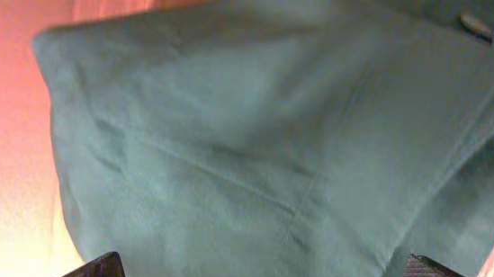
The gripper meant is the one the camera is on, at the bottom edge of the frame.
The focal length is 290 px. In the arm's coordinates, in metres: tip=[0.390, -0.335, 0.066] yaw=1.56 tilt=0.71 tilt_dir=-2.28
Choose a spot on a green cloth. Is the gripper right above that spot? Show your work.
Green cloth: pixel (296, 138)
Spot straight below the gripper: (313, 245)
Offset right in the image ≈ -0.007 m
Offset up in the image ≈ 0.044 m
Image right, in the arm's axes = (cos(yaw), sin(yaw)) = (cos(1.56), sin(1.56)) = (0.011, 1.000)
Image up, in the arm's axes = (-sin(yaw), cos(yaw)) = (-1.000, 0.011)
Move = offset right × image right + offset up × image up = -0.007 × (0.011, 1.000) + 0.044 × (-1.000, 0.011) = (-0.044, -0.007) m
New position = tip + move = (0.390, -0.335) + (-0.044, -0.007) = (0.346, -0.342) m
Distance to move = √((-0.044)² + (-0.007)²) = 0.045 m
Lined up (within 0.02 m)? 0.045 ≥ 0.02, so no
